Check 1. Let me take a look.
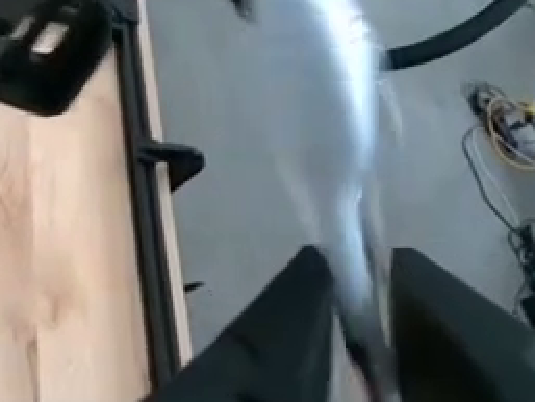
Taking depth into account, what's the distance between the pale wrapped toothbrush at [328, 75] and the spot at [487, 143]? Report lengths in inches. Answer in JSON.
{"value_in": 137.2}

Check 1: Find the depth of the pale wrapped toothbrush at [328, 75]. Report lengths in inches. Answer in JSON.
{"value_in": 3.4}

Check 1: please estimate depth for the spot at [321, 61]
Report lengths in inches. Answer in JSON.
{"value_in": 3.4}

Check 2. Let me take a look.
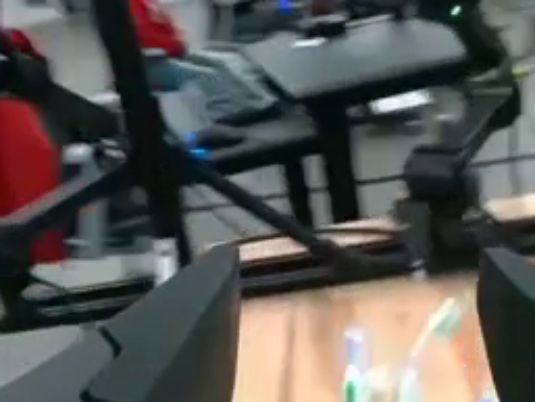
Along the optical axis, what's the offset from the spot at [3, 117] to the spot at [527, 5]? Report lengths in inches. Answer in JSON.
{"value_in": 161.3}

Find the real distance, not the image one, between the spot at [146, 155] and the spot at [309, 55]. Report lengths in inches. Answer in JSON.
{"value_in": 33.2}

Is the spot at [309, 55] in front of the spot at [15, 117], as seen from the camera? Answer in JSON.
{"value": true}

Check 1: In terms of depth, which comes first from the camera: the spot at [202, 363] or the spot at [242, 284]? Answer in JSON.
{"value": "spot at [202, 363]"}

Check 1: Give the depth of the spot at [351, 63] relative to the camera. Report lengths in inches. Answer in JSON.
{"value_in": 3.4}

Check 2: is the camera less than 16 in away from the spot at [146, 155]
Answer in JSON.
{"value": false}

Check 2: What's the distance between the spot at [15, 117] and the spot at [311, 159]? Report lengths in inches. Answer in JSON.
{"value_in": 38.6}

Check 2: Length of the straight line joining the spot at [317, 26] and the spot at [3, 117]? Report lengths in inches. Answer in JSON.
{"value_in": 36.0}

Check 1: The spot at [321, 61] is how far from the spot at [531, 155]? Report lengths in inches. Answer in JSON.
{"value_in": 148.7}

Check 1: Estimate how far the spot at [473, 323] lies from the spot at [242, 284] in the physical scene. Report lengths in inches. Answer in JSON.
{"value_in": 73.0}

